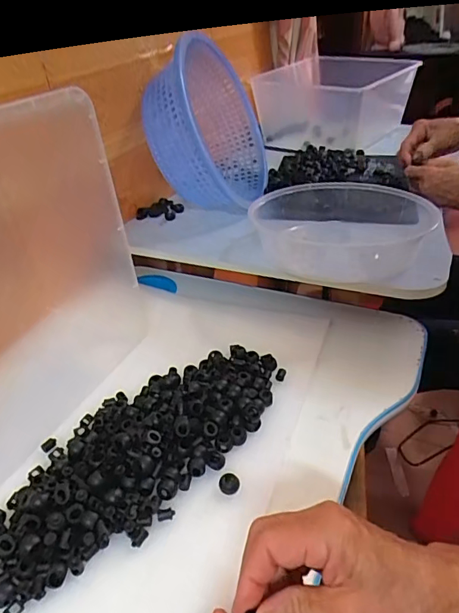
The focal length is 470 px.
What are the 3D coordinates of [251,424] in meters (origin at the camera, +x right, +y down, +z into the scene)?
(0.022, 0.116, 0.460)

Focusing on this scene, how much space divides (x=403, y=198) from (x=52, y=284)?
50.3 centimetres

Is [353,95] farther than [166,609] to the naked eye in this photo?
Yes

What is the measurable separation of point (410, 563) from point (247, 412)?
0.22 m

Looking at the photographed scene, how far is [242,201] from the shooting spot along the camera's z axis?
75.9 centimetres

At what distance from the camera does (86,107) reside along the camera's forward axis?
46.0 centimetres

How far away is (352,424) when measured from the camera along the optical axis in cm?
48.0

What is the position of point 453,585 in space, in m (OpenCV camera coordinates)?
(0.126, 0.157, 0.263)

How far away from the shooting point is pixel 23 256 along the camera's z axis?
573 mm

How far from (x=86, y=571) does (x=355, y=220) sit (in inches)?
23.73

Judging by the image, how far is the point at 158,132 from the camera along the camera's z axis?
705 mm

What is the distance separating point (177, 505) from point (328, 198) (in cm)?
52.9

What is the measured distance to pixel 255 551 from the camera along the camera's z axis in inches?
11.25

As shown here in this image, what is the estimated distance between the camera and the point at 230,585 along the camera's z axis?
0.35 meters

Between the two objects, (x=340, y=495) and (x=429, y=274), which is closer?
(x=340, y=495)

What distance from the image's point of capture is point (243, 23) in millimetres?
1204

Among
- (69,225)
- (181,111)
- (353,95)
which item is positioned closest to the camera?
(69,225)

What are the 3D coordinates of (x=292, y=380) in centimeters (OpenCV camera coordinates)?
(7.1, 8.3, 52.5)

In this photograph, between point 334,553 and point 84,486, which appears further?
point 84,486

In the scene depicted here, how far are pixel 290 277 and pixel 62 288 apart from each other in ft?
0.95

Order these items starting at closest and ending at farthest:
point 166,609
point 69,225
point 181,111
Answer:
point 166,609 → point 69,225 → point 181,111

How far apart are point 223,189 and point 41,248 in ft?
0.95

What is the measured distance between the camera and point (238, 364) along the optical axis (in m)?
0.53
